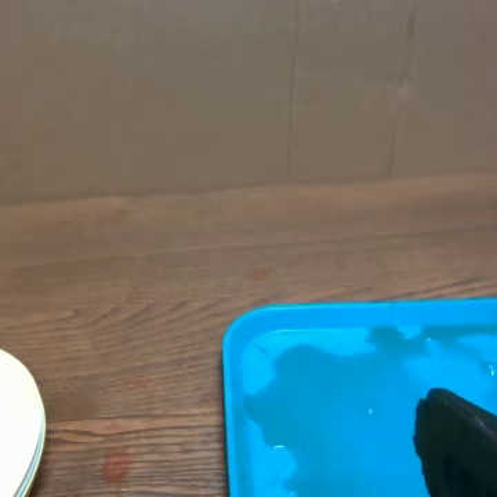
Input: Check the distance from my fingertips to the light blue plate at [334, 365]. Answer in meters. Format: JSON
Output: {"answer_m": 0.253}
